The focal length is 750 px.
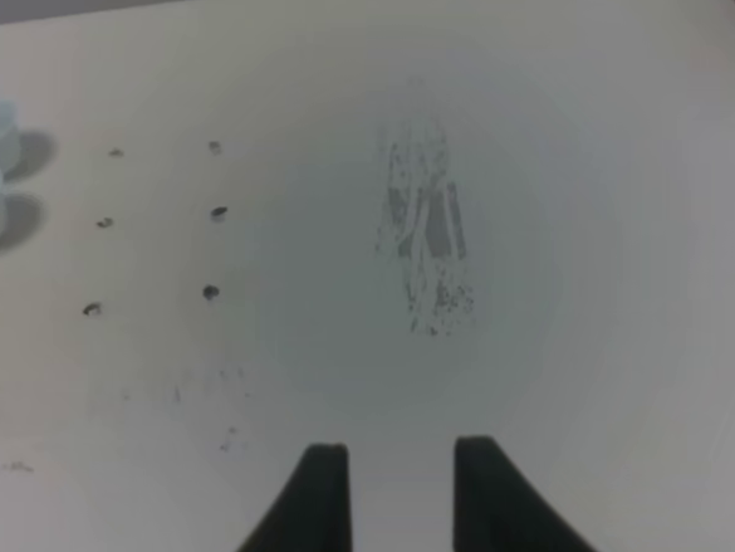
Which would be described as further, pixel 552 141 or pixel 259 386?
pixel 552 141

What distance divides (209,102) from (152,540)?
35.5cm

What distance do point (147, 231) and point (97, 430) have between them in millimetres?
151

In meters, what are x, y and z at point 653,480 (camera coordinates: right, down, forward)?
(0.137, 0.098, 0.366)

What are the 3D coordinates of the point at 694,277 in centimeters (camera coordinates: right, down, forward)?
(18.8, 0.1, 44.1)

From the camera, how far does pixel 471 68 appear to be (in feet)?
1.960

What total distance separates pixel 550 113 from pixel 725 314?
0.200m

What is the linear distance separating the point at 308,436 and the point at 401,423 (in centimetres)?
5.0

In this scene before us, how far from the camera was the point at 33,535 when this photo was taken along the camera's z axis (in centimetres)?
8.9

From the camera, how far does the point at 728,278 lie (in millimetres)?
438

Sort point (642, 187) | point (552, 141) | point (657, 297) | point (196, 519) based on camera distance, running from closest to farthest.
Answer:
point (196, 519)
point (657, 297)
point (642, 187)
point (552, 141)

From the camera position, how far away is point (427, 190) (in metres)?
0.514

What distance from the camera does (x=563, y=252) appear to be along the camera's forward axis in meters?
0.465

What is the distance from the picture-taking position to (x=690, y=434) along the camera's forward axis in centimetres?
37.7

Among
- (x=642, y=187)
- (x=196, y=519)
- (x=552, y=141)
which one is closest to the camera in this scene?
(x=196, y=519)

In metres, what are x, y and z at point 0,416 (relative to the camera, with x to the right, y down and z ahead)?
(-0.209, 0.080, 0.433)

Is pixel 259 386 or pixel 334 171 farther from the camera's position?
pixel 334 171

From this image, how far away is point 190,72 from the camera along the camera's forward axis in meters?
0.637

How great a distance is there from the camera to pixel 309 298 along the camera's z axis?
0.463 m

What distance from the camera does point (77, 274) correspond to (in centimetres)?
49.8

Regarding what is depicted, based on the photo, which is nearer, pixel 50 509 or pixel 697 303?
pixel 50 509

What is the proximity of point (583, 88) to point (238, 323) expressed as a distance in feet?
1.016

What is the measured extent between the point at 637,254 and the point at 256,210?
0.248m
